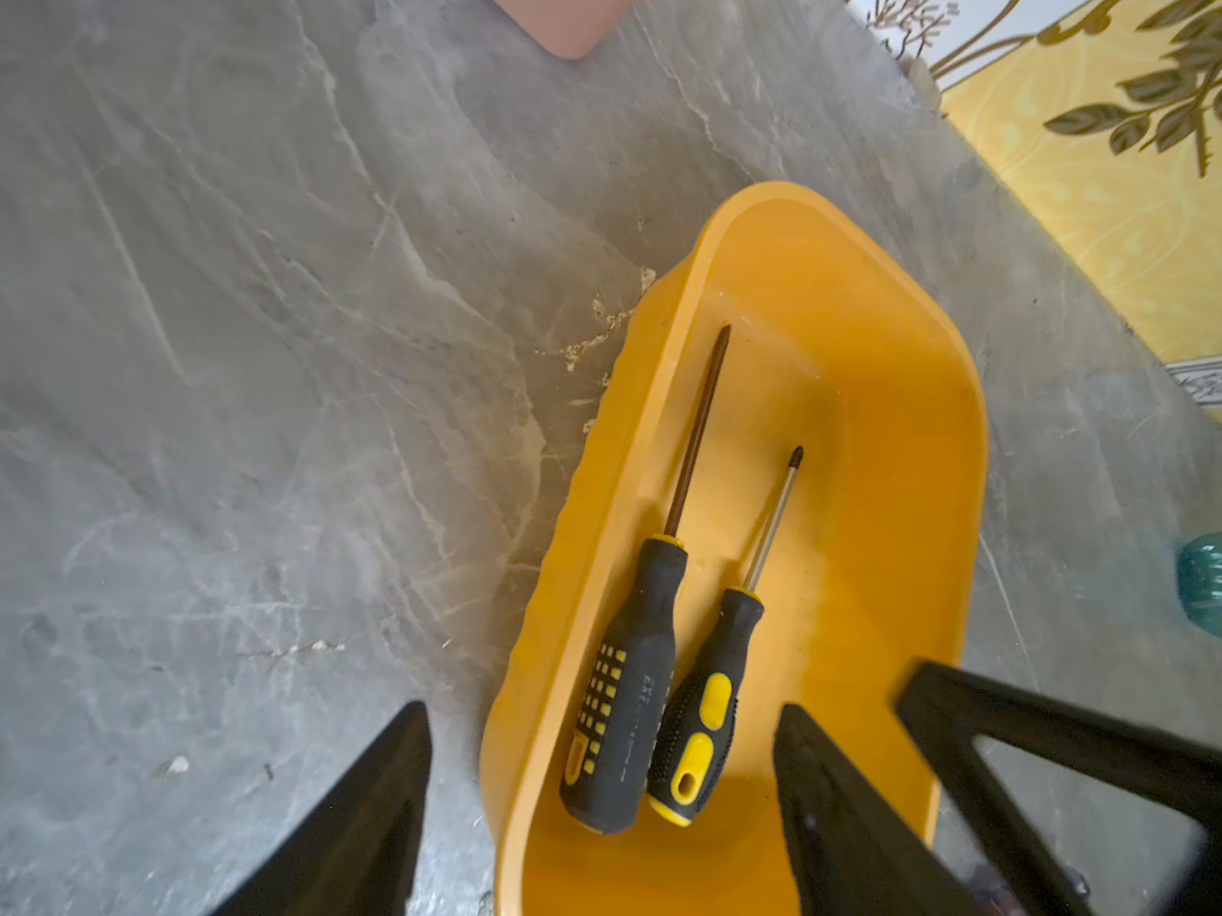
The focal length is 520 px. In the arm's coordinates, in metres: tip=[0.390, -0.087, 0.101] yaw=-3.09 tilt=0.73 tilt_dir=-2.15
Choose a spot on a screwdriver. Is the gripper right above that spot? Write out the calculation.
Screwdriver: at (624, 699)
Spot straight below the gripper: (465, 620)
Offset right in the picture ≈ 0.050 m
Offset up in the picture ≈ -0.026 m
Picture right, in the arm's axes = (cos(yaw), sin(yaw)) = (cos(-3.09), sin(-3.09)) = (-0.999, -0.052)
Picture up, in the arm's axes = (-sin(yaw), cos(yaw)) = (0.052, -0.999)
Move = offset right × picture right + offset up × picture up = 0.050 × (-0.999, -0.052) + (-0.026) × (0.052, -0.999) = (-0.051, 0.023) m
Goal = tip + move = (0.390, -0.087) + (-0.051, 0.023) = (0.339, -0.064) m
Length of the move = √((-0.051)² + 0.023²) = 0.056 m
Lined up (within 0.02 m)? 0.056 ≥ 0.02, so no
